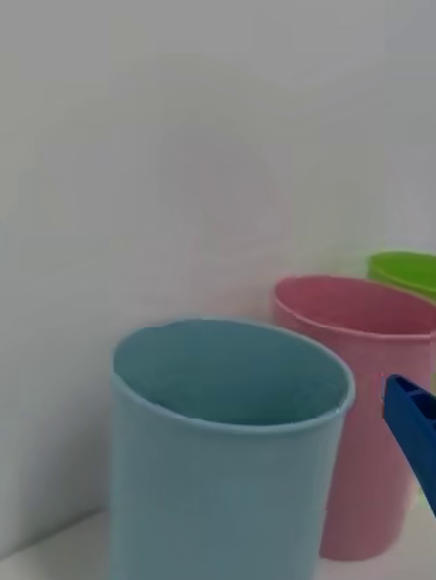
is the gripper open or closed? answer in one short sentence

i can't tell, since only one blue piece at the right edge is in view.

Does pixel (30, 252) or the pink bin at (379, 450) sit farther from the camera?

The pink bin at (379, 450)

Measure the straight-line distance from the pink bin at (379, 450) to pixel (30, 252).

Roughly 33.7 cm

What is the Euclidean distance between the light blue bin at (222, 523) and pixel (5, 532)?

Roughly 24.8 cm

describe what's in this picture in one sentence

three round open-topped containers in light blue, pink and lime green stand on a white surface by a pale wall, with a dark blue piece poking in from the right.

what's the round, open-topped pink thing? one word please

bin

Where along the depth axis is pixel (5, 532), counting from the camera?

Roughly 48.7 cm

